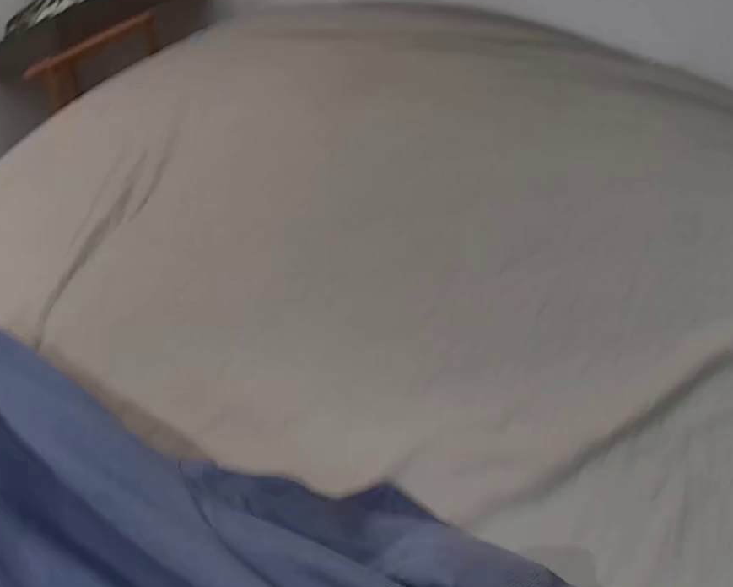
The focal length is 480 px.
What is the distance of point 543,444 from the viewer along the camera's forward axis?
0.992 feet

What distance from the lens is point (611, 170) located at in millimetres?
563

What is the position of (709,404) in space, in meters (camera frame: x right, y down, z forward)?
(0.271, 0.078, 0.304)

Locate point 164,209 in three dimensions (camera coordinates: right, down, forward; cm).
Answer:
(-25.8, -11.6, 59.0)

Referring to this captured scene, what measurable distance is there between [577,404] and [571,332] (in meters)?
0.073

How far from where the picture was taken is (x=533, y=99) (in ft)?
2.407

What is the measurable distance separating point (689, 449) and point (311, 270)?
36.3cm

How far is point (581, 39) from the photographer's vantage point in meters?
1.036

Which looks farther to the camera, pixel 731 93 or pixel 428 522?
pixel 731 93

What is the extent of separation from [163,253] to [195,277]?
0.240ft

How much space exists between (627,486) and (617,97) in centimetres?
74.3

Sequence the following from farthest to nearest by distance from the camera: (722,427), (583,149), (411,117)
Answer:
(411,117) > (583,149) > (722,427)

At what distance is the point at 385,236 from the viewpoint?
0.485 meters

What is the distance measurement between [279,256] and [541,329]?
0.859 feet

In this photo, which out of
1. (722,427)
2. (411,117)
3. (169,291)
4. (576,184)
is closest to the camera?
(722,427)

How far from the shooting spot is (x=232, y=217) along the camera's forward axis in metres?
0.548

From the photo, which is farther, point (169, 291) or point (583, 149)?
point (583, 149)

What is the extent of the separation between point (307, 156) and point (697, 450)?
0.556 metres

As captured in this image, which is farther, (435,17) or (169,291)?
(435,17)

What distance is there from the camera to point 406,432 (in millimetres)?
326

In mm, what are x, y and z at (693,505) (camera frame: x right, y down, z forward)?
(221, 140, 248)

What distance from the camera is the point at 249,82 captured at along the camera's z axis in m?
0.892

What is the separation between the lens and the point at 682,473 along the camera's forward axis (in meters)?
0.267
